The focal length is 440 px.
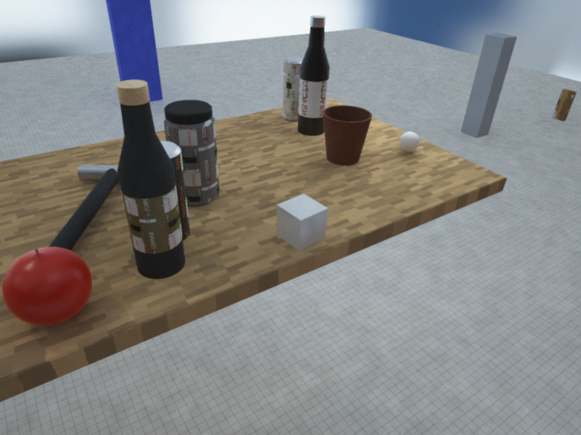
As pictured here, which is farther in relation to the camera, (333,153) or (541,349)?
(541,349)

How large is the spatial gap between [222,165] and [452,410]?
981 mm

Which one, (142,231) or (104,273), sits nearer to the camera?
(142,231)

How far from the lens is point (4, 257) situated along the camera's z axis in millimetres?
565

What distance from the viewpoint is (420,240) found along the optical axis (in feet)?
6.388

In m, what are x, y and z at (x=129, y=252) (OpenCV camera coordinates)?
(-0.214, 0.046, 0.582)

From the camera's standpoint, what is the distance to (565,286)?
1713 millimetres

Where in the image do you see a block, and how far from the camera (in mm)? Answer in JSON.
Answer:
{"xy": [301, 221], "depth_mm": 570}

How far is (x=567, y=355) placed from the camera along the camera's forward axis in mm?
1429

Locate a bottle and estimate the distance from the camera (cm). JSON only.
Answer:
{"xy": [313, 81], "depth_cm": 87.2}

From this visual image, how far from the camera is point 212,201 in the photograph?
0.686 metres

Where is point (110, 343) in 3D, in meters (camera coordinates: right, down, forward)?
(-0.192, 0.134, 0.466)

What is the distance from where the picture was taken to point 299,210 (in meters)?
0.589

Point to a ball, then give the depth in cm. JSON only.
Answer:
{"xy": [409, 142], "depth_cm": 85.4}

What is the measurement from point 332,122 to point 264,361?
0.877 meters

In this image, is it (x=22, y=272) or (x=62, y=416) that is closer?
(x=22, y=272)

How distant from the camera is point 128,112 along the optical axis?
43.9 cm

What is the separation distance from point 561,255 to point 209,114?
182.5 cm

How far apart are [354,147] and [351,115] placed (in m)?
0.079

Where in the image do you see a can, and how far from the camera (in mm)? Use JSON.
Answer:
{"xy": [291, 87], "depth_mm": 957}

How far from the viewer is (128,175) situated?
1.521 ft
